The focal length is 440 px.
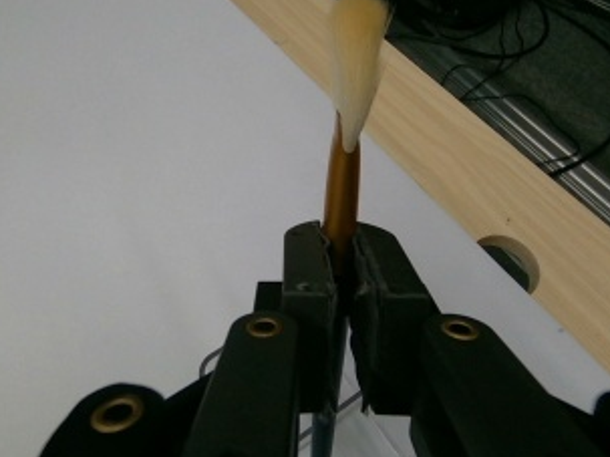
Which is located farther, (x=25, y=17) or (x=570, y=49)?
(x=570, y=49)

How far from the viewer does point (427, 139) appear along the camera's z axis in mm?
368

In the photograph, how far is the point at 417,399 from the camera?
7.7 centimetres

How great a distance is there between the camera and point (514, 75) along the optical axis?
4.189 ft

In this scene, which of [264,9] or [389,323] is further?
[264,9]

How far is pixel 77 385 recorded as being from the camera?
0.260 metres

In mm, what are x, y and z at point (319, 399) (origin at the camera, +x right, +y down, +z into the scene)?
(3, 32, 81)

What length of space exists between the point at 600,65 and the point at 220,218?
4.611ft

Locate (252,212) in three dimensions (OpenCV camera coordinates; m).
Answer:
(-0.037, -0.011, 0.310)

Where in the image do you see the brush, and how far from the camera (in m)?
(341, 190), 0.098 m

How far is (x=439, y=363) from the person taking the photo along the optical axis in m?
0.066

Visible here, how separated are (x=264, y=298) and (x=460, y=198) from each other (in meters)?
0.284

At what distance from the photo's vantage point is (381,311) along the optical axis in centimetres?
7.7

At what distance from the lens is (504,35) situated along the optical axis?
1.352 meters

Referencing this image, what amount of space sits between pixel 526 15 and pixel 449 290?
144.9cm

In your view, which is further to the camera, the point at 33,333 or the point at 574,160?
the point at 574,160

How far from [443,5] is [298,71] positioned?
3.986 feet

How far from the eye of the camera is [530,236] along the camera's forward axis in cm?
32.3
